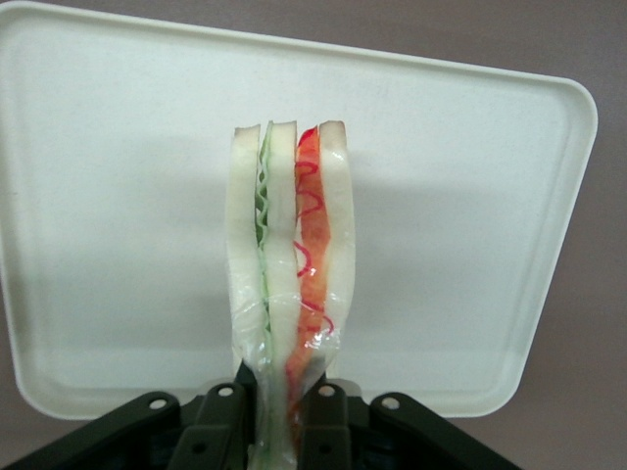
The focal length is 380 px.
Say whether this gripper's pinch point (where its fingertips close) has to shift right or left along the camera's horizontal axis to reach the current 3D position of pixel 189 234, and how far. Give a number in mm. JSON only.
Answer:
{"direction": "left", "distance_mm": 71}

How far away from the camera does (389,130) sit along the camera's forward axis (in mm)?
245

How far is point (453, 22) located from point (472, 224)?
13.2cm

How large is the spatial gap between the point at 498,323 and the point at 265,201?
0.25 meters

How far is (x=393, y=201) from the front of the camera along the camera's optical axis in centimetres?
26.0

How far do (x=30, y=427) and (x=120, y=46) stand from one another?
276mm

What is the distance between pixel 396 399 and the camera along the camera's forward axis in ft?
0.36

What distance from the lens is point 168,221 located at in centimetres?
24.6

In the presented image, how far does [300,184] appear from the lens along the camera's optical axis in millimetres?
129

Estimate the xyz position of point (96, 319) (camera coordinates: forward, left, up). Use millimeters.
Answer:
(260, 151, -55)

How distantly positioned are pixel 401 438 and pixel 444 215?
0.640 ft

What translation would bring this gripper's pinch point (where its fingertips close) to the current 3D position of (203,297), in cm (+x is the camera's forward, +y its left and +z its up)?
(10.1, 6.7, 1.3)

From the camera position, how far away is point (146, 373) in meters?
0.28

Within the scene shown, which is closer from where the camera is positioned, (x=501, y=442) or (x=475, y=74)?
(x=475, y=74)

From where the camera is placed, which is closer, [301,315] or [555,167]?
[301,315]

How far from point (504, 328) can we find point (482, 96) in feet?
0.59

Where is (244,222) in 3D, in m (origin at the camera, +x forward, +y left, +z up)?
(0.129, 0.024, 0.006)

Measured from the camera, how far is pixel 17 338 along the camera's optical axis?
25.7 cm

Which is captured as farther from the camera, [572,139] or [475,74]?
[572,139]

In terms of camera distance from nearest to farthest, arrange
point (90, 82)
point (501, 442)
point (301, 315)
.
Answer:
point (301, 315)
point (90, 82)
point (501, 442)

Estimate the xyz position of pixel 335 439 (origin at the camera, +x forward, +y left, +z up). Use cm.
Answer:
(8.9, -0.5, -4.7)

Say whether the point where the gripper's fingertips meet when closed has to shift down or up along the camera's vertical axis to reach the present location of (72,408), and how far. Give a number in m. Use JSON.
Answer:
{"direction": "down", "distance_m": 0.071}

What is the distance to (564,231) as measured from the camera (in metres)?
0.28

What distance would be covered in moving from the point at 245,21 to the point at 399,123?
11.1 cm

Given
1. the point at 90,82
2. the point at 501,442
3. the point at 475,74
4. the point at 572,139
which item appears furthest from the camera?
the point at 501,442

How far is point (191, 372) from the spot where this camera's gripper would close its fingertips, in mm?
150

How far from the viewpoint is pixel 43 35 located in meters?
0.21
